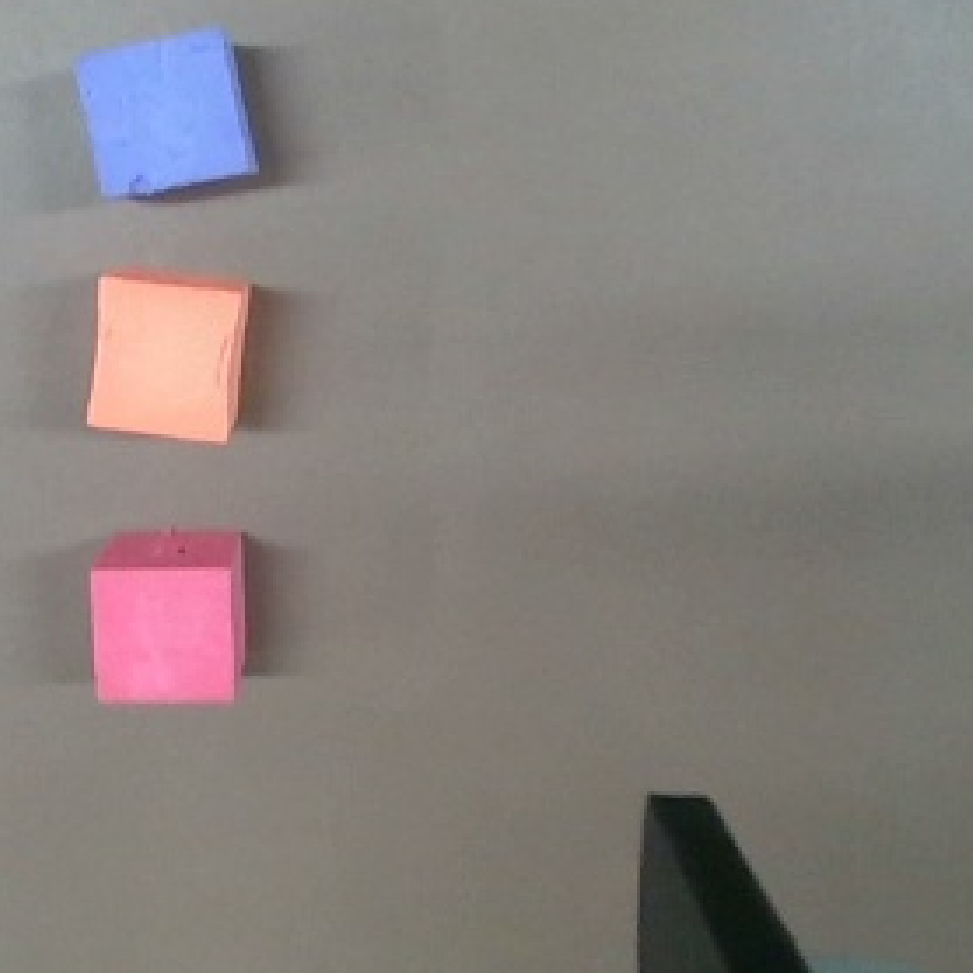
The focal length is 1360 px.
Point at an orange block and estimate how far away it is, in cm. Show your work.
Pixel: (169, 355)
Opposite edges: (163, 436), (177, 279)
Span in pixels = √((177 − 163)² + (436 − 279)²) = 158 px
Real span ≈ 6.5 cm
Depth = focal length × real span / span in pixels = 1360 × 6.5 / 158 = 55.9 cm
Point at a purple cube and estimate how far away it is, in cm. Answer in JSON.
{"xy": [162, 110], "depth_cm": 54.6}
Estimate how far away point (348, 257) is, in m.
0.61
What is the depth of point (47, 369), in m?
0.62
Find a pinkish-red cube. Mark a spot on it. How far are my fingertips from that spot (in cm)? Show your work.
Where the fingertips would meet: at (244, 871), depth ≈ 16.4 cm
Pinkish-red cube: at (162, 621), depth ≈ 57.4 cm
Forward = object depth − fingertip depth = 57.4 − 16.4 = 41.0 cm
Right of the fingertips ≈ -6.0 cm
Down from the fingertips ≈ 4.9 cm
Straight-line distance = √(forward² + right² + down²) = √(41.0² + (-6.0)² + 4.9²) = 41.7 cm
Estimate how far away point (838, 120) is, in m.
0.60
